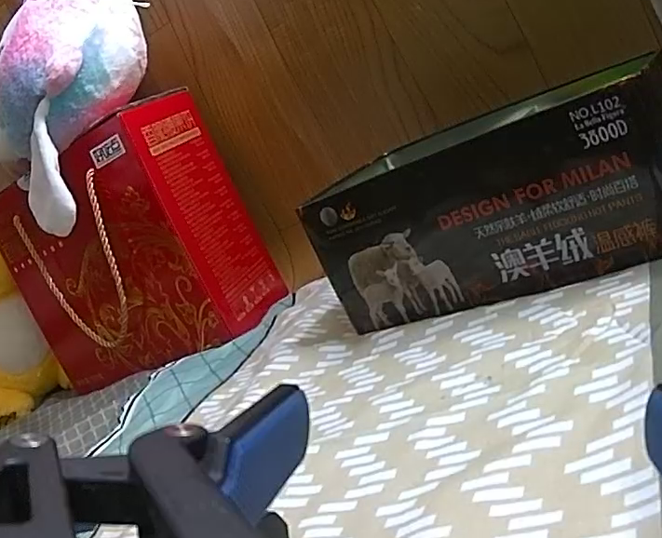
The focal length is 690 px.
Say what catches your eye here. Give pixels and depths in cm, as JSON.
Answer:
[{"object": "open box", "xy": [502, 231], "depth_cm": 33.3}, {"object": "bed", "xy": [493, 380], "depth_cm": 27.5}]

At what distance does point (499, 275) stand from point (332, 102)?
0.839ft

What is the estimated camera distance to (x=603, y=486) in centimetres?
18.0

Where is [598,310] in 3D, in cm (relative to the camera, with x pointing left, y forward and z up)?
(-11.2, 27.7, -1.8)

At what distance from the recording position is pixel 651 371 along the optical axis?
0.213 meters

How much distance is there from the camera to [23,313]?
62.2 centimetres

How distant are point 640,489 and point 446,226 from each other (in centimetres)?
19.7

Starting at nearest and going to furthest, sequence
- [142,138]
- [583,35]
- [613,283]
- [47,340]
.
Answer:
[613,283] < [583,35] < [142,138] < [47,340]

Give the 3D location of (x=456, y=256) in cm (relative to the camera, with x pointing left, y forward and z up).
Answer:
(-6.4, 35.1, 0.6)

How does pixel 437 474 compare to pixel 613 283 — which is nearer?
pixel 437 474

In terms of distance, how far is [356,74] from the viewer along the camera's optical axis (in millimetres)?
524

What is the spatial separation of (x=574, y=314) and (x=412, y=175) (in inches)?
4.32

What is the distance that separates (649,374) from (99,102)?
0.442m

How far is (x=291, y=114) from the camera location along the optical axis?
1.837ft

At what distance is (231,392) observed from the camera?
41.8 centimetres

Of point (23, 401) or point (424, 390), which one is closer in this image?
point (424, 390)

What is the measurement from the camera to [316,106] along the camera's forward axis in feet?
1.799

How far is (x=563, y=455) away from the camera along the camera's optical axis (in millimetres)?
204
